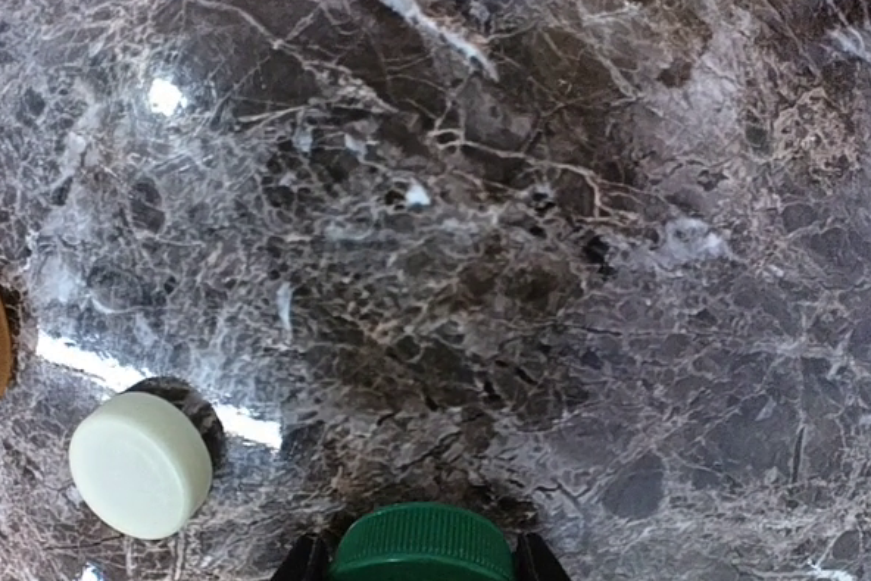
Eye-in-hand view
Shifting my gaze from the dark green cap at (421, 574) to the cream-white cap at (140, 456) in this shot, do my eyes move right or left? Left
If the arm swaps the places of the dark green cap at (421, 574) and the cream-white cap at (140, 456), which way does the dark green cap at (421, 574) travel in the image, right or left? Left
